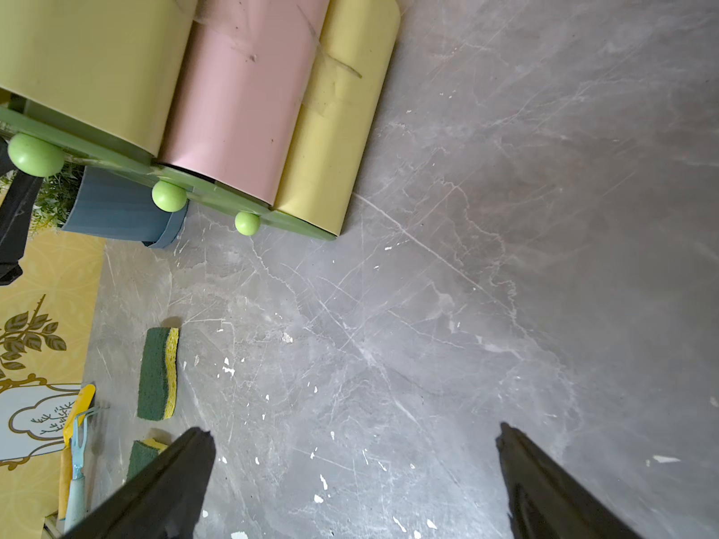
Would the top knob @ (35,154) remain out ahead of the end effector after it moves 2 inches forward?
yes
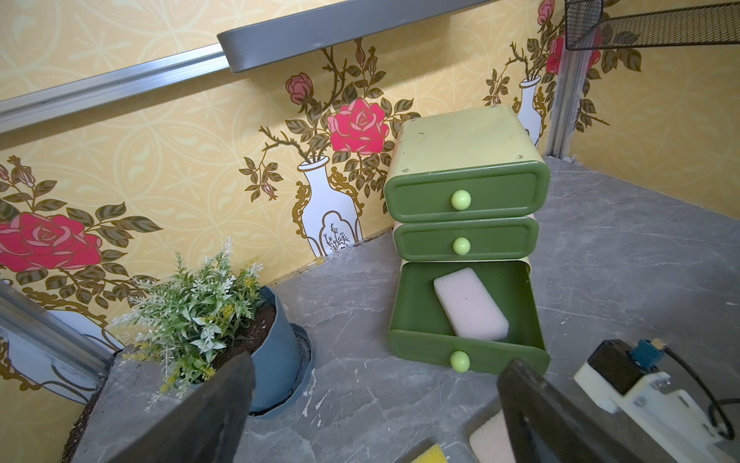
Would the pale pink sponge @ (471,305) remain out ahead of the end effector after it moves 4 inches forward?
yes
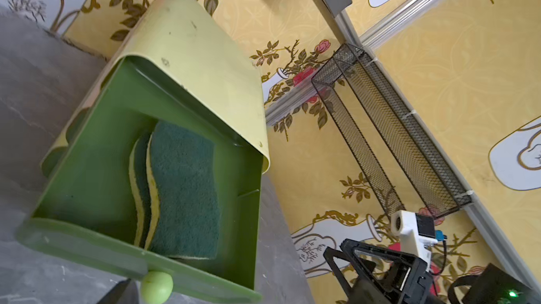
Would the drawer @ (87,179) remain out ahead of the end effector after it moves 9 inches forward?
no
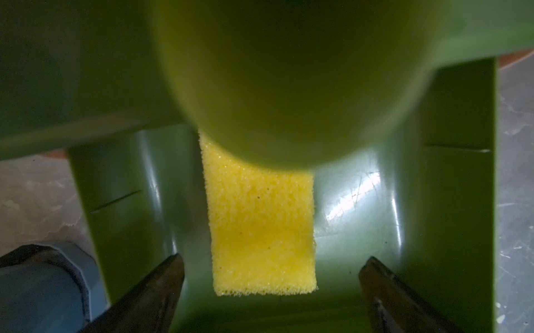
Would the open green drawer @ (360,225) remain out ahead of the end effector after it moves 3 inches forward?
no
